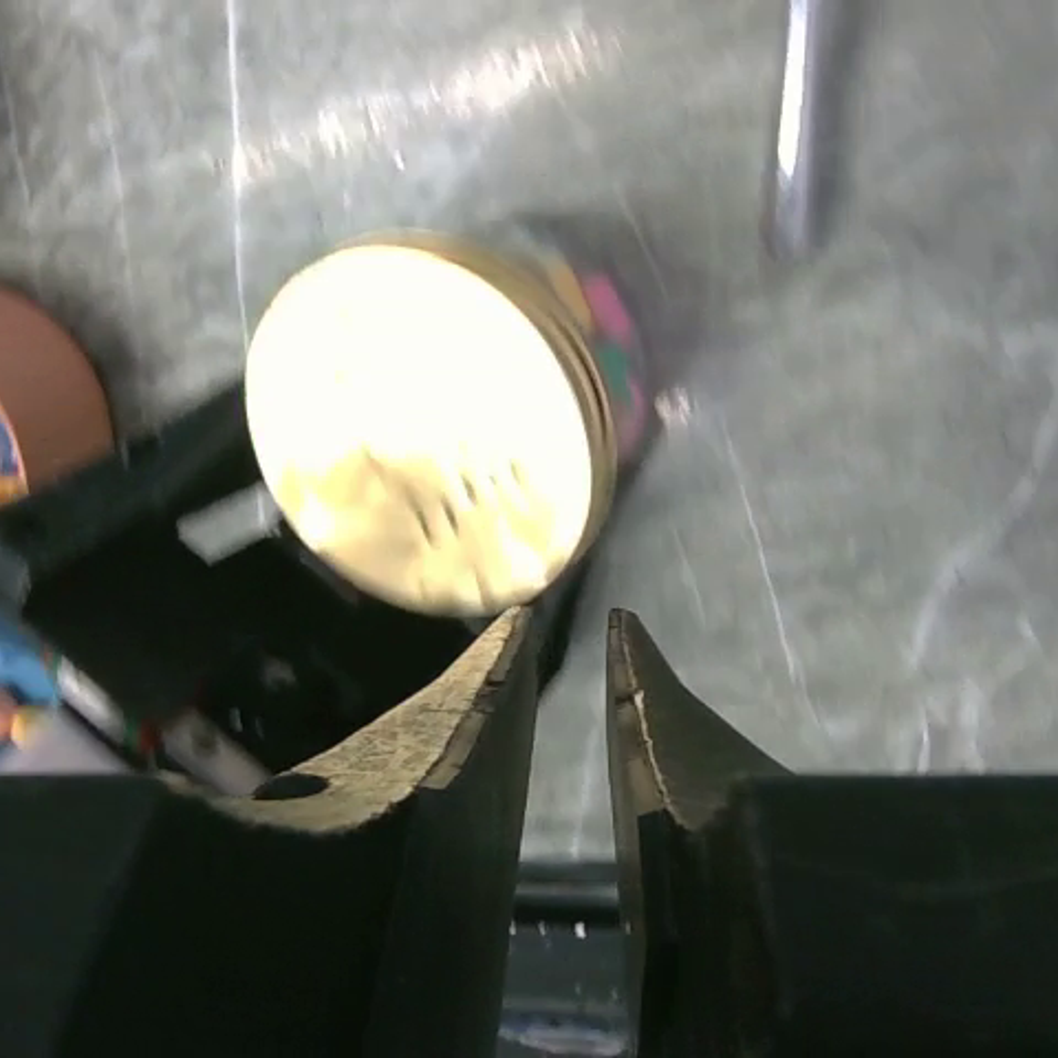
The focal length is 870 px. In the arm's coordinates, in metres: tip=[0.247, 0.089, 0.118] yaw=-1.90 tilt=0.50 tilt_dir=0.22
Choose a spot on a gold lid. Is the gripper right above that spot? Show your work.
Gold lid: at (417, 428)
Where the gripper would land: (687, 425)
Gap right in the image ≈ -0.047 m
Gap up in the image ≈ 0.018 m
Image right, in the arm's axes = (cos(yaw), sin(yaw)) = (cos(-1.90), sin(-1.90)) = (-0.323, -0.946)
Image up, in the arm's axes = (-sin(yaw), cos(yaw)) = (0.946, -0.323)
Move = gap right × image right + gap up × image up = -0.047 × (-0.323, -0.946) + 0.018 × (0.946, -0.323) = (0.032, 0.039) m
Target = tip + move = (0.247, 0.089) + (0.032, 0.039) = (0.279, 0.128) m
Distance to move = √(0.032² + 0.039²) = 0.050 m
Lined up (within 0.02 m)? 0.050 ≥ 0.02, so no
